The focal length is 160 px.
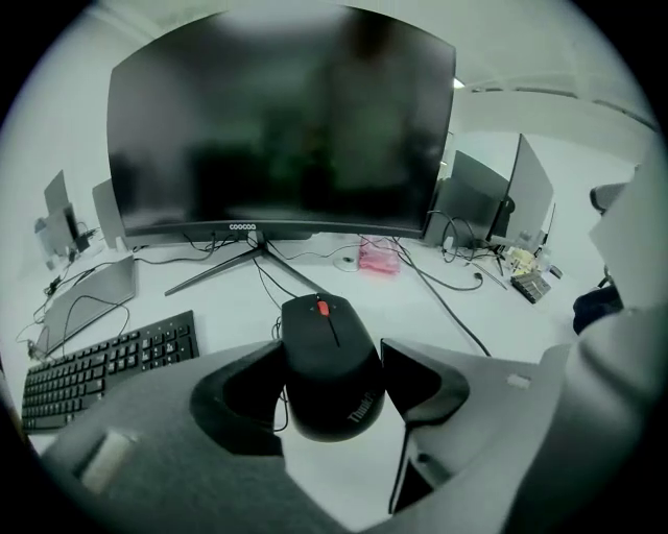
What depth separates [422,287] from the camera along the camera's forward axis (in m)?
0.325

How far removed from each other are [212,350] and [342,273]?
26.9 centimetres

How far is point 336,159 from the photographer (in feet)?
0.616

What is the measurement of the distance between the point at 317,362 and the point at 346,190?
213 mm

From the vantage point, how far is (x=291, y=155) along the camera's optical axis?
179 mm

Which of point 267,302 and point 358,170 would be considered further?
point 267,302

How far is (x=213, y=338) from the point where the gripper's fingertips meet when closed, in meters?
0.189

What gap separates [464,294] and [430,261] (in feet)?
0.504

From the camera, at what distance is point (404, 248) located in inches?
19.37

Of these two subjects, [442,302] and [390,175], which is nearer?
[390,175]

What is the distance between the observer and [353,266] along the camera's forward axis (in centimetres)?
36.6

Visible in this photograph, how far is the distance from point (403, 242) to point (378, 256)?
9.21 inches

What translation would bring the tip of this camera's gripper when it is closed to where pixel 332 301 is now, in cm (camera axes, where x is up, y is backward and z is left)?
(2.4, -1.5, 0.8)

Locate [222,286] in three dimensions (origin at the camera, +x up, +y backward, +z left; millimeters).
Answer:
(-40, -257, 204)

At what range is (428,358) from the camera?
69 mm

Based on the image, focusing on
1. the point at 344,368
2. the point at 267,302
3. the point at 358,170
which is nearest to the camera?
the point at 344,368

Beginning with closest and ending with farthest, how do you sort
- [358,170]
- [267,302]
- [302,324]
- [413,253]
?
[302,324] → [358,170] → [267,302] → [413,253]

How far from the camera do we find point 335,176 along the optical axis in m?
0.202

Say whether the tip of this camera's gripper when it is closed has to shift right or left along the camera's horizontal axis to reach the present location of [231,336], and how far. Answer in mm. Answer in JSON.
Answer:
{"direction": "left", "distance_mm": 147}

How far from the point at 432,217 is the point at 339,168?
1.389ft

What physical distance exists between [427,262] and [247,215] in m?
0.471

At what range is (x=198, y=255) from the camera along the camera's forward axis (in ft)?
1.097

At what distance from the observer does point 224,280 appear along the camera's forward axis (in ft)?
0.889

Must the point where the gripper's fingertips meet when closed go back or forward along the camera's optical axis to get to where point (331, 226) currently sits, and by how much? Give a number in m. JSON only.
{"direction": "forward", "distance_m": 0.135}

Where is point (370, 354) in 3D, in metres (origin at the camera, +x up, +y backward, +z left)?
(-0.060, -0.096, -0.025)

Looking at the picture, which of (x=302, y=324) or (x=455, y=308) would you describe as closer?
(x=302, y=324)

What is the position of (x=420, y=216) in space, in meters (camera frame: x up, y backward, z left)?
(0.086, -0.252, -0.155)
